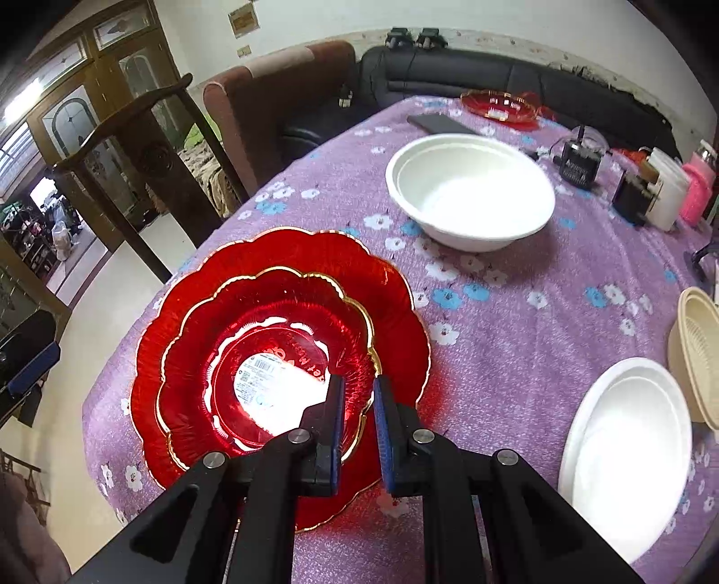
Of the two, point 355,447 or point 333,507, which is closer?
point 333,507

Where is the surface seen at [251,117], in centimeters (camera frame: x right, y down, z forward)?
(-46.4, -86.8, 95.2)

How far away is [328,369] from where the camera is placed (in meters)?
0.181

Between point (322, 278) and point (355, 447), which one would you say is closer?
point (355, 447)

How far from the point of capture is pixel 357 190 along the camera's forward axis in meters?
0.289

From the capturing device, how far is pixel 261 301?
20.7 centimetres

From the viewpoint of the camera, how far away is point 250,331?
20.4 centimetres

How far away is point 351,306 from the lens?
179 mm

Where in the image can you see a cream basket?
(694, 351)

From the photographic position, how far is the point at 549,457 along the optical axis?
0.413 feet

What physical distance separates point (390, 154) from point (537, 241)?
22.3cm

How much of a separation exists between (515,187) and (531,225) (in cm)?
7.2

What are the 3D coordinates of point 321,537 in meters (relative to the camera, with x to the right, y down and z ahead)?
(-0.020, 0.134, 0.121)

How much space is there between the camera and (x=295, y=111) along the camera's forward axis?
1115 millimetres

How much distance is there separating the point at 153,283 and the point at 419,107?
1.864 metres

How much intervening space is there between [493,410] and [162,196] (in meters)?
0.769

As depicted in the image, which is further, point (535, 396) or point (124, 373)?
point (124, 373)

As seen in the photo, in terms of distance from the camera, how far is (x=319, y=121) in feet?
3.548
